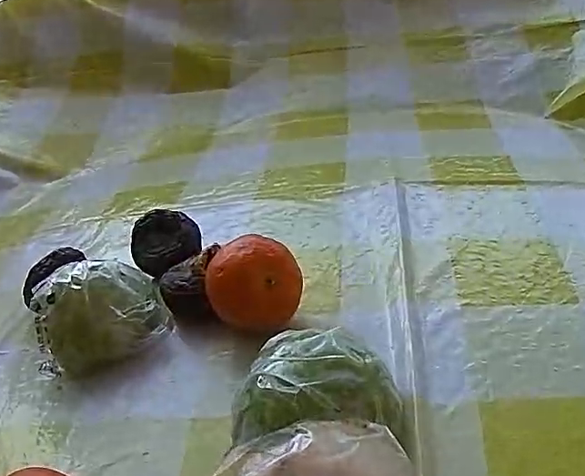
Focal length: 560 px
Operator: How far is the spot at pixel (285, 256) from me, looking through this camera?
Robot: The depth is 238 millimeters.
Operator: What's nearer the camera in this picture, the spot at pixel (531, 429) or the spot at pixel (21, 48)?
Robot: The spot at pixel (531, 429) is the nearer one.
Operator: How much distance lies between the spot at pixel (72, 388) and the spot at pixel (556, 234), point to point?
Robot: approx 258 millimeters
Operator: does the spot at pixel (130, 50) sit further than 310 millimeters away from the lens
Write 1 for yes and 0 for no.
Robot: 1
